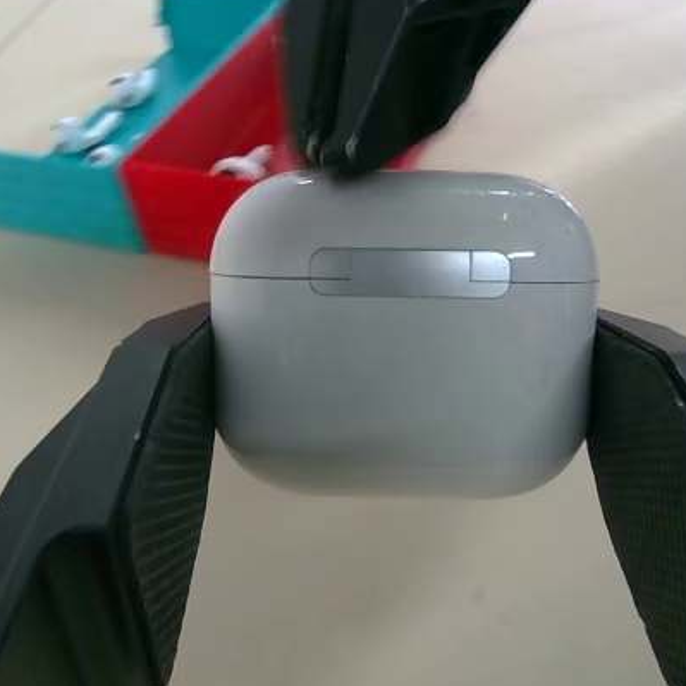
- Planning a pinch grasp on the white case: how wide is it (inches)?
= 2.0
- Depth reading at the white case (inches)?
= 3.4
